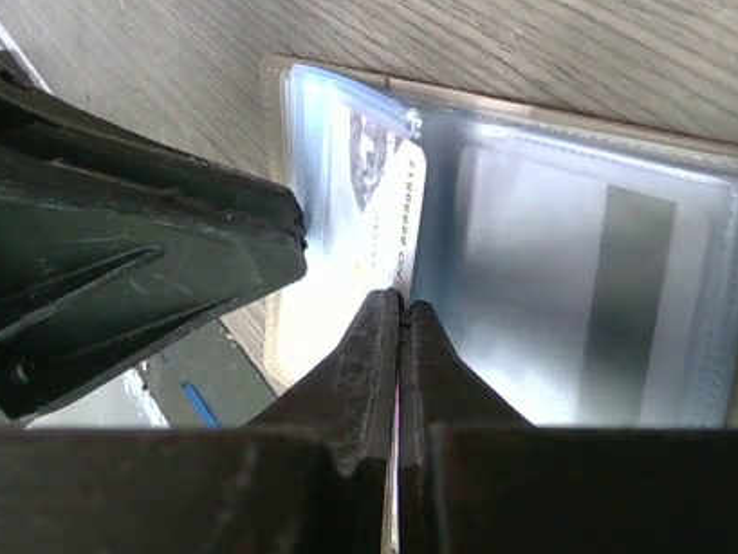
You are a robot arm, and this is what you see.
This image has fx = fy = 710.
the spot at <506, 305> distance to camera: 152 millimeters
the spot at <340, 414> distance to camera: 86 millimeters
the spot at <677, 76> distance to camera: 109 millimeters
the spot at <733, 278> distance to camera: 111 millimeters
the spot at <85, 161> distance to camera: 179 millimeters
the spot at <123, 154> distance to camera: 180 millimeters
